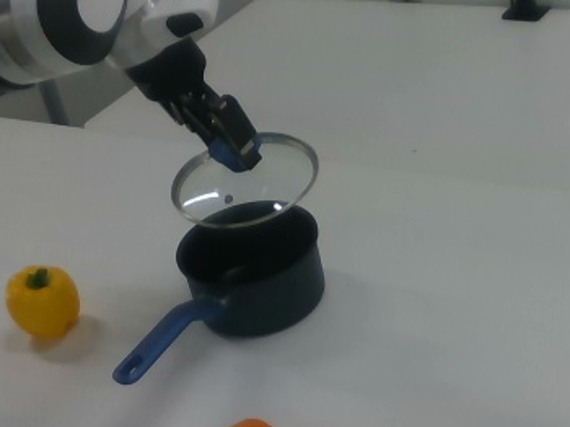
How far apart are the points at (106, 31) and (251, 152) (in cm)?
25.0
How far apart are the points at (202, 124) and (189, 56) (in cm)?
7.7
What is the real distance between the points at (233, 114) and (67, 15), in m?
0.225
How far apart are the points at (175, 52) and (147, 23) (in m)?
0.050
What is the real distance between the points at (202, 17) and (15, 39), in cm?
17.9
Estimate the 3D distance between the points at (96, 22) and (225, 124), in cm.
19.5
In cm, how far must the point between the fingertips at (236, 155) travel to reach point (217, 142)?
3.2
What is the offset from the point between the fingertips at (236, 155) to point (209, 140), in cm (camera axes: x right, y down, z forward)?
-3.2, -1.7, 0.6
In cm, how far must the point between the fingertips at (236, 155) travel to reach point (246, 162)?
3.8
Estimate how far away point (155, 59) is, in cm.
97.0
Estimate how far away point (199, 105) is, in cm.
100.3
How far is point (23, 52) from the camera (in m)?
0.828
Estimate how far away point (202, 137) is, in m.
1.101
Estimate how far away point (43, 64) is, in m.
0.836
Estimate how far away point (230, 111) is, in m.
0.996
